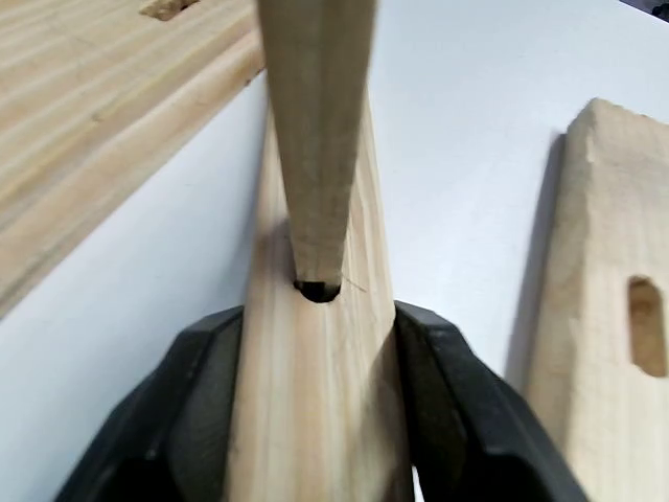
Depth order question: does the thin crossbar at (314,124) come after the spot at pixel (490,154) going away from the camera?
no

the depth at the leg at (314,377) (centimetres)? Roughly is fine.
Roughly 8 cm from the viewpoint.

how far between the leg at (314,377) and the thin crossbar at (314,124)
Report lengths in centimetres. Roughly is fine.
They're about 6 cm apart.

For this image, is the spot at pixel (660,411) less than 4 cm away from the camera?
no

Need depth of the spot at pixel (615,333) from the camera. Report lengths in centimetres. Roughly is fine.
Depth: 9 cm.

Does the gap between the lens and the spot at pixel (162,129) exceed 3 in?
yes

